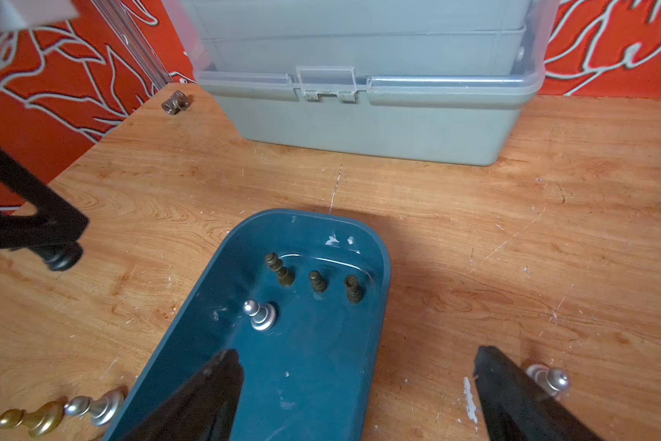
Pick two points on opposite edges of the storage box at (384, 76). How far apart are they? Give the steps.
Real size ≈ 41.4 cm
Endpoints: (195, 76), (543, 76)
Size in the image = 543 - 195 = 348 px
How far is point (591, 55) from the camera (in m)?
0.38
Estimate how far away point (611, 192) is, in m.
0.29
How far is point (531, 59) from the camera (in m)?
0.24
